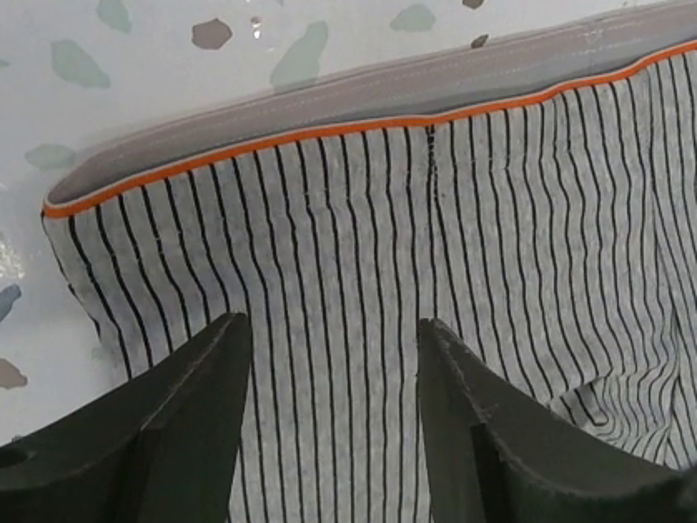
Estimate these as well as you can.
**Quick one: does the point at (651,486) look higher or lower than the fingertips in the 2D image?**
lower

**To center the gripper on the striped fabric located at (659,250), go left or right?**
right

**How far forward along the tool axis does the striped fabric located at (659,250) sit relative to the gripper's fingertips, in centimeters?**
8.0 cm

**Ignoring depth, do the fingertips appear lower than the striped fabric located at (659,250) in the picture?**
yes

